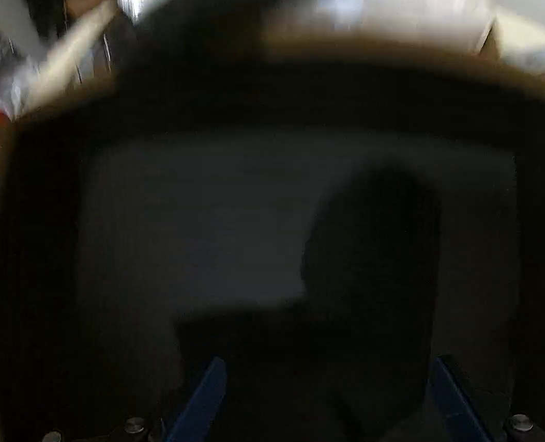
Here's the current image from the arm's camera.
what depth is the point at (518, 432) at Estimated at 4.6 centimetres.
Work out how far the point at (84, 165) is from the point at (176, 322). roughly 11.5 centimetres
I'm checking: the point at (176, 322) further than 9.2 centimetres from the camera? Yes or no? Yes
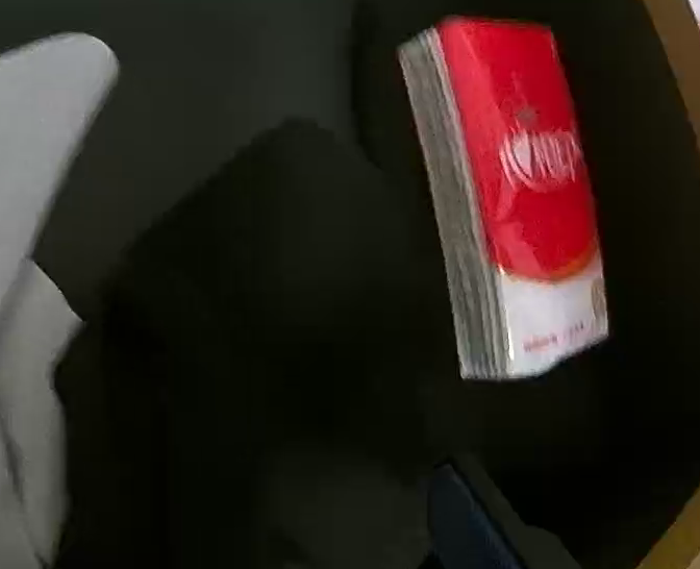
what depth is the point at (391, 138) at Estimated at 16.8 centimetres.
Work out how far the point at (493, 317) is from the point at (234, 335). roughly 6.1 centimetres
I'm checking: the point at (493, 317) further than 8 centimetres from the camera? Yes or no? Yes
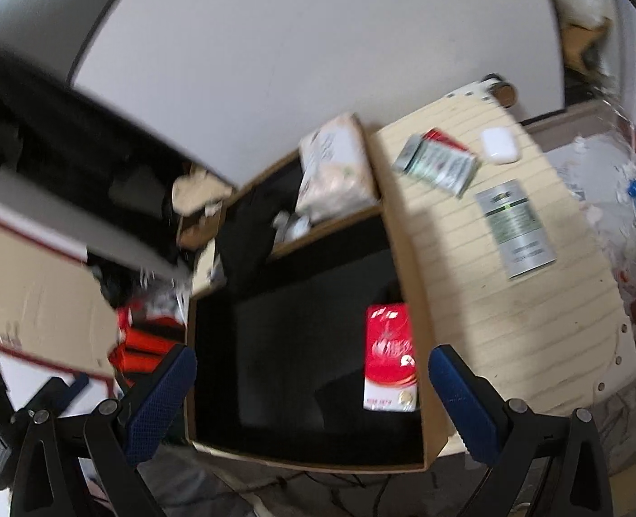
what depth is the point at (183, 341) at Estimated at 68.9 centimetres.
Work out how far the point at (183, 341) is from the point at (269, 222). roughly 53.2 centimetres
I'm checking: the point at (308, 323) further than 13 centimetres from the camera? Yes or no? Yes
